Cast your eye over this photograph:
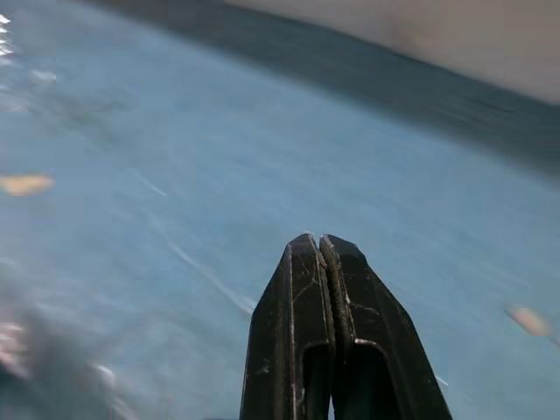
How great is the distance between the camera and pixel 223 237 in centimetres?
23.0

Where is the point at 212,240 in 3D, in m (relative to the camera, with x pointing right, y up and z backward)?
(-0.042, -0.020, -0.228)

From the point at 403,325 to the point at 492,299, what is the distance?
6.94 inches

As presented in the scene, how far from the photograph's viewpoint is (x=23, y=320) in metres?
0.180

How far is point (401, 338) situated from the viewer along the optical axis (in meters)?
0.063

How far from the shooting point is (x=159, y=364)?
6.62 inches

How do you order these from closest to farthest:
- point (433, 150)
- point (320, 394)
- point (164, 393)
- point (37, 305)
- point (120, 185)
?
point (320, 394) → point (164, 393) → point (37, 305) → point (120, 185) → point (433, 150)

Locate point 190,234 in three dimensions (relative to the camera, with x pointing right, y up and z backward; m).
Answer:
(-0.057, -0.016, -0.231)

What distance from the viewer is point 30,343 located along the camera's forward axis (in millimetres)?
172

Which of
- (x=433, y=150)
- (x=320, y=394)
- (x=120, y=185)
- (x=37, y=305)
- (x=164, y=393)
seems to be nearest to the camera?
(x=320, y=394)

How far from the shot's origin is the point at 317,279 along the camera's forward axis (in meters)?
0.074

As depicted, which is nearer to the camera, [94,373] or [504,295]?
[94,373]

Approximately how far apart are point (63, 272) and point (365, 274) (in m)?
0.194

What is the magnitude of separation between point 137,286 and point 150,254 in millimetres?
24

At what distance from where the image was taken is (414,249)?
0.759ft

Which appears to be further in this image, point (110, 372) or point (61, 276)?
point (61, 276)

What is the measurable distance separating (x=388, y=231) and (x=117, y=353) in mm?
182

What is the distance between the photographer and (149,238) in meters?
0.226

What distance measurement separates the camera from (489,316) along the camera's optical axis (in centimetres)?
19.7

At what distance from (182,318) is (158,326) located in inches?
0.49

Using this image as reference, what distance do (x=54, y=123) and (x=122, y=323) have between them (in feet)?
0.785

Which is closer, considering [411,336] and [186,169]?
[411,336]

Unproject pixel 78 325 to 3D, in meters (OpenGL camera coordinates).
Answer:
(-0.103, -0.060, -0.180)
